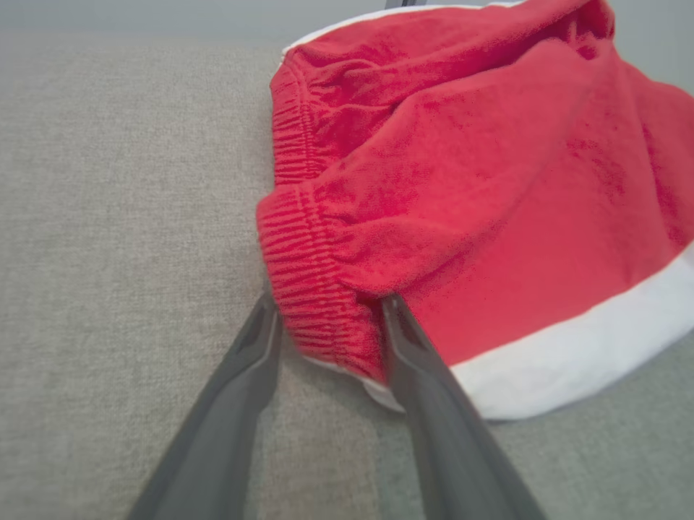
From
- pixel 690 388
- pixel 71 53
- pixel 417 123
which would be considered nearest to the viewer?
pixel 417 123

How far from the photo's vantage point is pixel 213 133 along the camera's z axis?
0.171 metres

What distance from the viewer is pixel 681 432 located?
127mm

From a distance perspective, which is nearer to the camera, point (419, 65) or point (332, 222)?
point (332, 222)

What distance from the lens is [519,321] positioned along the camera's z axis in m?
0.118

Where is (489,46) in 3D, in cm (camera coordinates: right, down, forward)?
(5.9, -8.9, 14.6)

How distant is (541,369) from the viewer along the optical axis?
110mm

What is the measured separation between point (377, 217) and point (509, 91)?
0.245ft

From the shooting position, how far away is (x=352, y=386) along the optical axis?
0.360 ft

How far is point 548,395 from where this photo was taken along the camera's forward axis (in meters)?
0.111

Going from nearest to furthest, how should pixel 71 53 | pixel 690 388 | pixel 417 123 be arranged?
pixel 417 123, pixel 690 388, pixel 71 53

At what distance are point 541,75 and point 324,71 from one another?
0.088 m

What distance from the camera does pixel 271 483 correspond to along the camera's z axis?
0.092 metres

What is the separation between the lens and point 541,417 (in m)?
0.119

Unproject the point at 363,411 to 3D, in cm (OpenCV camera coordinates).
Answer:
(0.5, 4.5, 10.7)

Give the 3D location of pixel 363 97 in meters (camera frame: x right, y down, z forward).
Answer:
(0.007, -0.065, 0.142)

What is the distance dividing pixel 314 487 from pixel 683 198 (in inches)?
7.32

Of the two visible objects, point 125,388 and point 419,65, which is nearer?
point 125,388

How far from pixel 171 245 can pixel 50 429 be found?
0.063 meters

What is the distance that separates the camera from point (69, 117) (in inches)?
6.31

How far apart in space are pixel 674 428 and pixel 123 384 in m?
0.185

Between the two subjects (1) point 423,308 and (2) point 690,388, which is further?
(2) point 690,388
